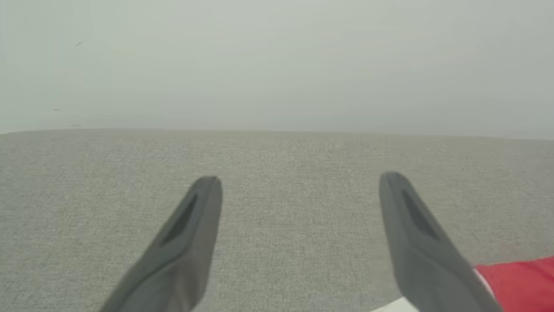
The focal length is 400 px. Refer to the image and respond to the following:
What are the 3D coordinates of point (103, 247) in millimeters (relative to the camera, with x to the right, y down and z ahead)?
(-130, 69, 315)

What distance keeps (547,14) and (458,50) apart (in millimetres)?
145

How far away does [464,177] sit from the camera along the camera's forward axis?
39.6 cm

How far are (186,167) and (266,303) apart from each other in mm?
190

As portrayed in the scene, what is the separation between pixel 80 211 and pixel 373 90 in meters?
0.460

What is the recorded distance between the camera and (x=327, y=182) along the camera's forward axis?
15.25 inches

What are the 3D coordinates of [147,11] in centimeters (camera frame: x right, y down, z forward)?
(-18.6, -20.8, 59.8)

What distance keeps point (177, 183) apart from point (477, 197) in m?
0.284

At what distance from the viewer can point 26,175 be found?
0.408m

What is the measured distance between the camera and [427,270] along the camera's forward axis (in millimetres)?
72

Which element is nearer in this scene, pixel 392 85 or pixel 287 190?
pixel 287 190

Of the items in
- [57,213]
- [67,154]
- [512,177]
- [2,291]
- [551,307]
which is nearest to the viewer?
[551,307]

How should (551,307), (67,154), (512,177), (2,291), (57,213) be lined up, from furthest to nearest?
(67,154) > (512,177) > (57,213) > (2,291) > (551,307)

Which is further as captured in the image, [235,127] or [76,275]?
[235,127]

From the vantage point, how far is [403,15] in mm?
581

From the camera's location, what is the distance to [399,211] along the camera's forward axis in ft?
0.285

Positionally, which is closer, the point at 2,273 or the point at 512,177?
the point at 2,273

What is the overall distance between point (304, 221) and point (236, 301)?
3.65 inches

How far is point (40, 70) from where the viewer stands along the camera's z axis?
0.654m

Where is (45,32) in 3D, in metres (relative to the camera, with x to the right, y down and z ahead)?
(-0.340, -0.183, 0.621)

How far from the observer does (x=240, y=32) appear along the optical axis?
60.6 cm

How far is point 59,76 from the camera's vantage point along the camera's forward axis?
0.658 meters

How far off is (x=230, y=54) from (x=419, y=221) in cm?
57.4
